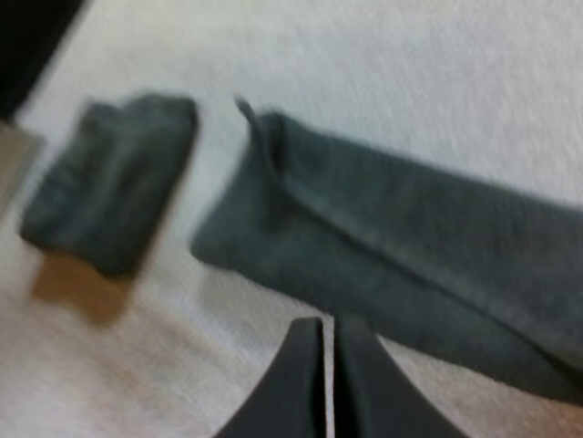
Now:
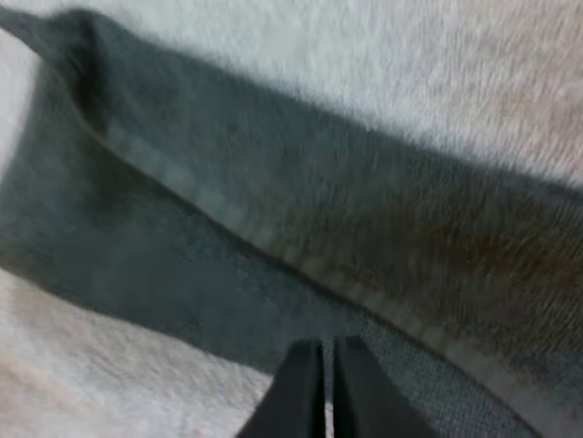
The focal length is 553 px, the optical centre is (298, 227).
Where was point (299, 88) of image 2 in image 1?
[393, 151]
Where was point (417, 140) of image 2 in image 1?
[472, 179]
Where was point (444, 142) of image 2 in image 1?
[491, 179]
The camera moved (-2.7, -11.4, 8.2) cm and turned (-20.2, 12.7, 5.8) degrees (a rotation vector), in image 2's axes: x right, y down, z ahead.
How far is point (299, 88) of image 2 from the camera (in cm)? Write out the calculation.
Match in image 1: (393, 151)
Lens distortion: small
Without the rotation = (393, 151) rotated by (20.2, -12.7, -5.8) degrees = (253, -70)
Parallax in y = -70 - 88 = -158 px
Pixels from centre = -70 - 227 = -297 px
Depth = (focal length * move down - pixels from centre * move ahead) / parallax = (553 * (-11.4) - (-297) * 8.2) / (-158) = (-6304.2 - (-2435.4)) / (-158) = -3868.8 / (-158) = 24.5 cm
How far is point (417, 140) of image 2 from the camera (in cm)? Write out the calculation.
Match in image 1: (472, 179)
Lens distortion: small
Without the rotation = (472, 179) rotated by (20.2, -12.7, -5.8) degrees = (338, -39)
Parallax in y = -39 - 140 = -179 px
Pixels from centre = -39 - 227 = -266 px
Depth = (focal length * move down - pixels from centre * move ahead) / parallax = (553 * (-11.4) - (-266) * 8.2) / (-179) = (-6304.2 - (-2181.2)) / (-179) = -4123 / (-179) = 23.0 cm
